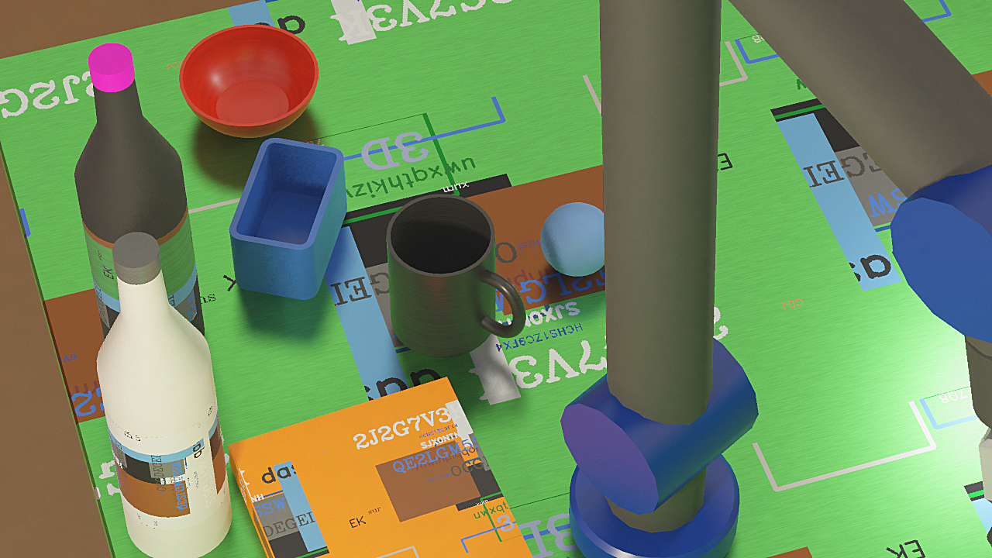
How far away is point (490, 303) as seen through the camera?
2.119 m

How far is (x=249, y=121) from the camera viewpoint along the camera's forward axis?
2.279 meters

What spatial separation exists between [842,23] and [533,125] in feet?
2.586

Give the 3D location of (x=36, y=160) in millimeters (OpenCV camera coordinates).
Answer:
(-366, -94, 2259)

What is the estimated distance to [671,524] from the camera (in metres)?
1.983

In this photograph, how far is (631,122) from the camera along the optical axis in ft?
5.523

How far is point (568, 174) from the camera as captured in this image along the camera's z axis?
2.246 metres

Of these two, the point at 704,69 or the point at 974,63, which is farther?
the point at 974,63

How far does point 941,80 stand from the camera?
4.942 feet

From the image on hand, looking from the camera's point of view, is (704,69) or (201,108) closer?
(704,69)

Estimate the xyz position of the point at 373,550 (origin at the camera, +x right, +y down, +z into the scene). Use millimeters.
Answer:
(-86, 191, 1990)

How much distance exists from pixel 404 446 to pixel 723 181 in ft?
1.216

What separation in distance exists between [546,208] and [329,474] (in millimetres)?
317

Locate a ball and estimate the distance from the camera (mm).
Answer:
(574, 239), 2138 mm

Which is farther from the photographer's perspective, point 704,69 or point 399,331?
point 399,331

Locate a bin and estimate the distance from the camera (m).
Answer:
[288, 218], 2.215 m

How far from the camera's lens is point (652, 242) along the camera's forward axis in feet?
5.762

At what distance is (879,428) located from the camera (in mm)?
2087

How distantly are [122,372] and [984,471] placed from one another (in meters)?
0.587
